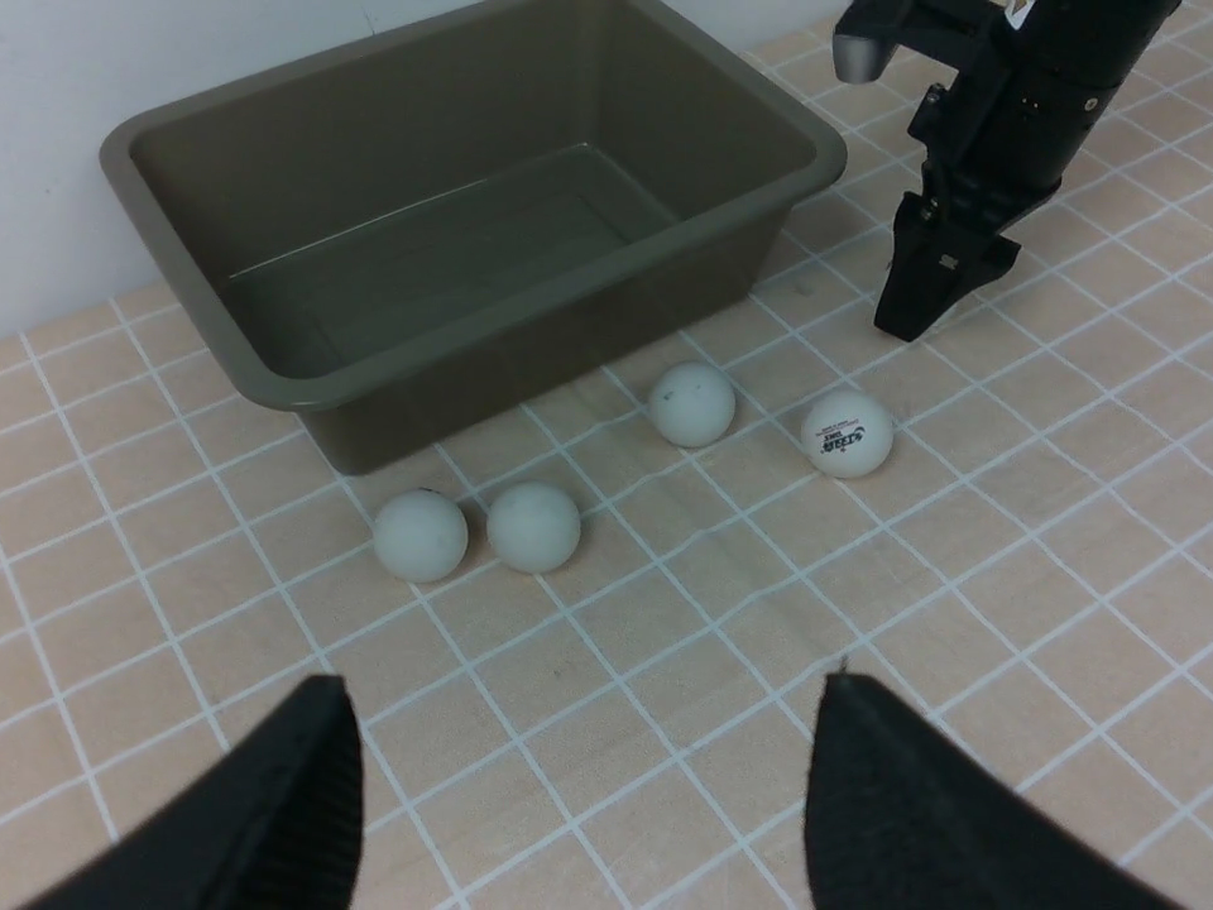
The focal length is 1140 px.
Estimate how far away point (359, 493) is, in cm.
52.5
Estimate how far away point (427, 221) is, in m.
0.65
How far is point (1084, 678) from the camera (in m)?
0.46
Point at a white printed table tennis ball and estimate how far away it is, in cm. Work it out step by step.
Pixel: (535, 522)
Edges: (501, 494), (566, 559)
Size in the image = sqrt((566 - 501)^2 + (559 - 494)^2) = 92 px
True size ≈ 3.8 cm
Depth = focal length * true size / size in the image = 1140 * 3.8 / 92 = 47.1 cm
